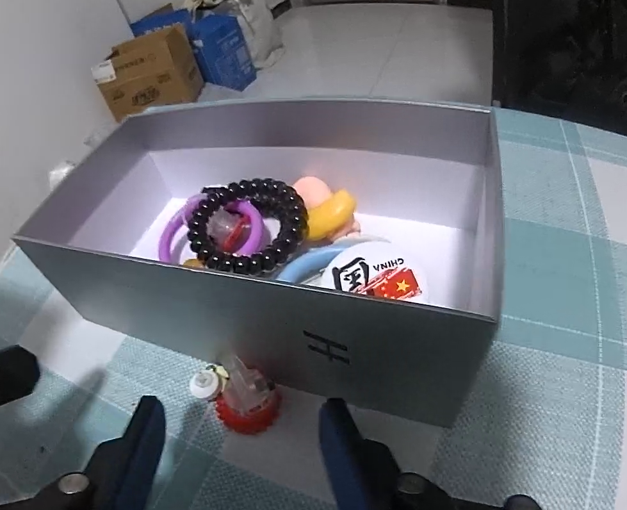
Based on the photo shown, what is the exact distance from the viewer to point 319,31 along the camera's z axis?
172.3cm

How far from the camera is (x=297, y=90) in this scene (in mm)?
1270

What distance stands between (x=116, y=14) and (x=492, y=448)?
4.712 ft

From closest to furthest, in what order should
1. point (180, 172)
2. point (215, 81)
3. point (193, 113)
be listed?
point (193, 113)
point (180, 172)
point (215, 81)

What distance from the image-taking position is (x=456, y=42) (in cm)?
144.4

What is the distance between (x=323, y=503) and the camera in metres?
0.108

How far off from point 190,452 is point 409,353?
87mm

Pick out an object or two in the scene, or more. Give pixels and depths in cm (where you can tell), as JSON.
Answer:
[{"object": "round printed badge", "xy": [376, 279], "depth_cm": 14.7}, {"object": "box", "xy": [299, 337], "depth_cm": 10.6}, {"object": "bracelet", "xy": [251, 238]}, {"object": "small white bead", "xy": [206, 383], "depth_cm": 13.0}]

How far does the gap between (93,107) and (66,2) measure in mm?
370

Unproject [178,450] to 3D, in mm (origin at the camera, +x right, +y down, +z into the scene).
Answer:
(-48, 71, 125)

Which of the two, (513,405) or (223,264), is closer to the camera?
(513,405)

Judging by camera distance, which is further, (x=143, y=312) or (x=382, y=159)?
(x=382, y=159)

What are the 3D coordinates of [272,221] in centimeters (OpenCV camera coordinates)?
(-2.0, -1.7, 19.8)

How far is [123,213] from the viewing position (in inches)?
7.73

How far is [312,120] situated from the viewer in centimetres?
16.4

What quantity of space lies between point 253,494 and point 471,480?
72mm

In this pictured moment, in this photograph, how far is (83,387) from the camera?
14.8cm

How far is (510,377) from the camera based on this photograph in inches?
4.99
